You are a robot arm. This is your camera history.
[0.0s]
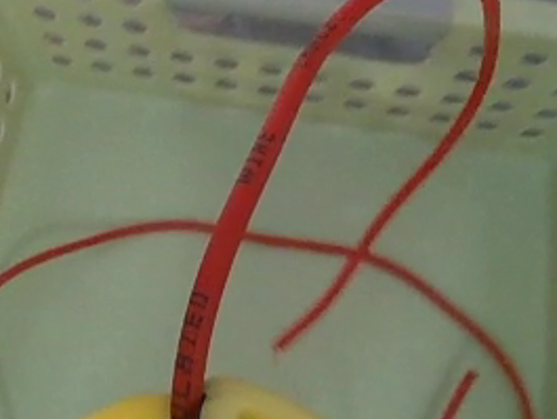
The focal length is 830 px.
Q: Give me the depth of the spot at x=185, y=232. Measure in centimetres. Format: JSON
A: {"value_cm": 28.8}
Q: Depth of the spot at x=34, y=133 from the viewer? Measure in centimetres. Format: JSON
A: {"value_cm": 29.0}
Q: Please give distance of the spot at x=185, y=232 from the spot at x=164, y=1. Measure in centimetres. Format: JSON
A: {"value_cm": 8.6}
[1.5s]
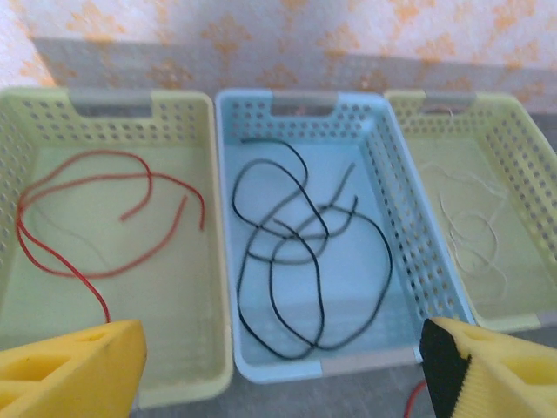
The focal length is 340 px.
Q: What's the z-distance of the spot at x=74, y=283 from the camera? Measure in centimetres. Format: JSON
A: {"value_cm": 33.2}
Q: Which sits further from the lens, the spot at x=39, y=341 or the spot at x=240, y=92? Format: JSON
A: {"value": "spot at x=240, y=92"}
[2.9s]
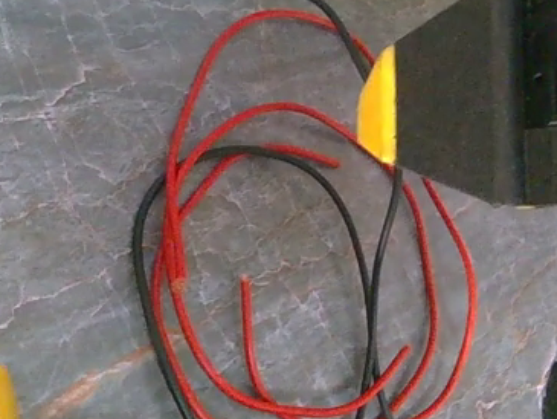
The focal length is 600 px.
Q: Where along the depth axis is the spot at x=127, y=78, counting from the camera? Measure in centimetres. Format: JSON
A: {"value_cm": 21.3}
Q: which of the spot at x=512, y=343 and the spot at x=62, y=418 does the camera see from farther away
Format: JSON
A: {"value": "spot at x=512, y=343"}
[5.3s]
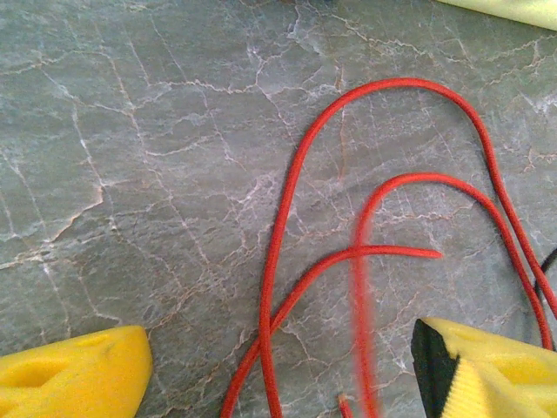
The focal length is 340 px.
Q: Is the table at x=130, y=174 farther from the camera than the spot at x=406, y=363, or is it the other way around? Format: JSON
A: {"value": "spot at x=406, y=363"}
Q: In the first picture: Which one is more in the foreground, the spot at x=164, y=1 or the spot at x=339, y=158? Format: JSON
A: {"value": "spot at x=164, y=1"}
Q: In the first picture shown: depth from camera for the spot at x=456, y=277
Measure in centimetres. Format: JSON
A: {"value_cm": 28.9}
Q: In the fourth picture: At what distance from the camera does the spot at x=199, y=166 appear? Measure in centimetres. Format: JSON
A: {"value_cm": 10.3}
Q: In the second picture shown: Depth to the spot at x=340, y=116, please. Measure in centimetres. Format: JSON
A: {"value_cm": 43.0}
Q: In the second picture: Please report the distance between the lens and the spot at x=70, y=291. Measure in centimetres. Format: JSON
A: {"value_cm": 32.7}
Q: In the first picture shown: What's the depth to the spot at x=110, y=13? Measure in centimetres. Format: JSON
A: {"value_cm": 24.7}
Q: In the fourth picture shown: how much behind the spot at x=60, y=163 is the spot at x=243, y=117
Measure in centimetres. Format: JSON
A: {"value_cm": 2.0}
